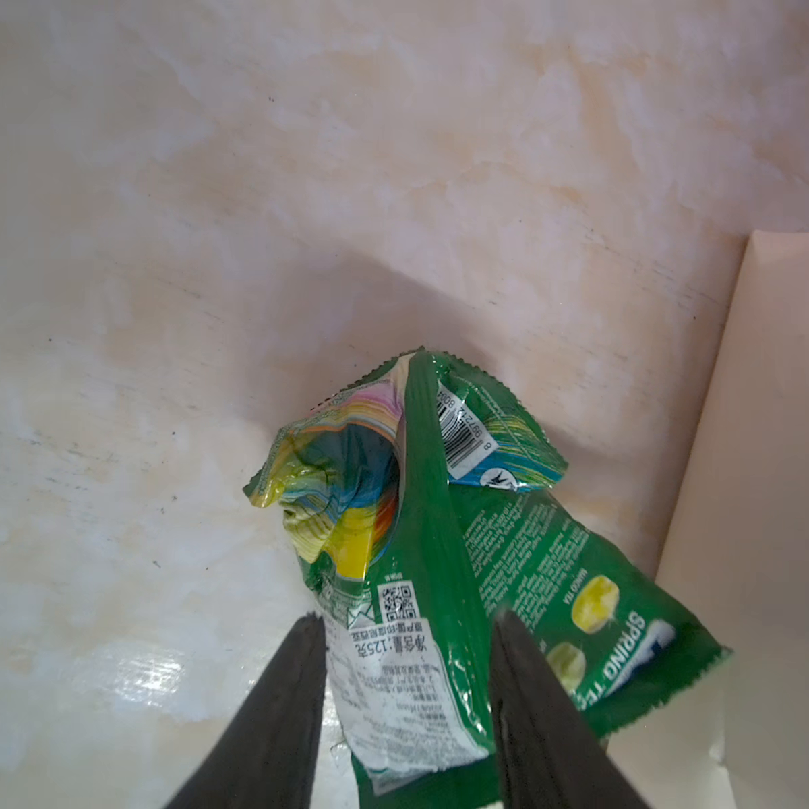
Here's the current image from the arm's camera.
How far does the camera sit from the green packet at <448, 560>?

about 11.7 centimetres

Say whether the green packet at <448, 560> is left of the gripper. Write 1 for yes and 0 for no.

0

